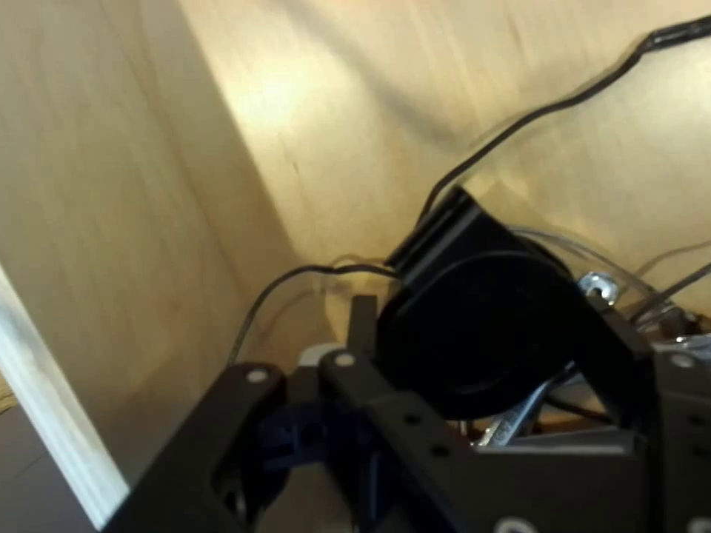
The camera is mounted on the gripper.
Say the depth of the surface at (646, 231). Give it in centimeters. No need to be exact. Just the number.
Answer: 16
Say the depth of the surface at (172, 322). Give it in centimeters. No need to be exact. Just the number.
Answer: 14
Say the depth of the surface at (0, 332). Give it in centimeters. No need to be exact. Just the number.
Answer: 11
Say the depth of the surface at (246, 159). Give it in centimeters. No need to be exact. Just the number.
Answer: 18
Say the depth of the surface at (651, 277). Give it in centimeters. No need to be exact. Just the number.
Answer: 17
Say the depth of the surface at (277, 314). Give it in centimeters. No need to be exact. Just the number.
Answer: 19
